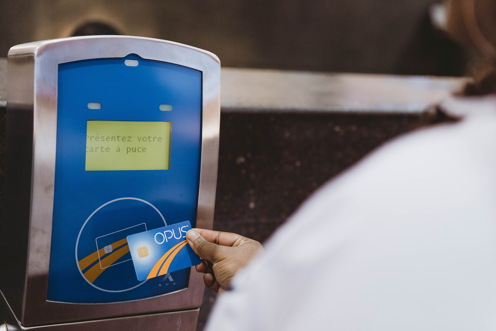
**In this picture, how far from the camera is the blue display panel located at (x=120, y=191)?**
76.9 cm

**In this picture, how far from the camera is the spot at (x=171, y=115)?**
78.5 cm

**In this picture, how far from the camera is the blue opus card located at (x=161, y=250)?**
75.9 cm

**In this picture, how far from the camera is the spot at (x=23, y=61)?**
71.8 cm

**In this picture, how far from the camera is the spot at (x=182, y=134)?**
79.9 cm

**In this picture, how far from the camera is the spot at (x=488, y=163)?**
47.9 cm

